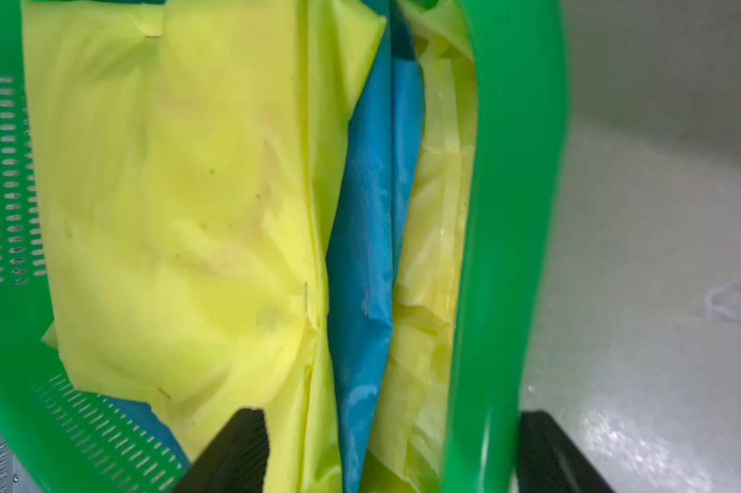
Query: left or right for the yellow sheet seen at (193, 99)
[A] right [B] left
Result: [B] left
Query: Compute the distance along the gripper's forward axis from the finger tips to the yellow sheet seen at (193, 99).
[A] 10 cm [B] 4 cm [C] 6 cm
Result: [A] 10 cm
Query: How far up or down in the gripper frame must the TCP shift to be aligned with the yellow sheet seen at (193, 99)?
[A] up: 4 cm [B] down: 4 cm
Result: [A] up: 4 cm
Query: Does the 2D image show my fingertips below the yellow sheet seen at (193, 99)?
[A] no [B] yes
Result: [B] yes
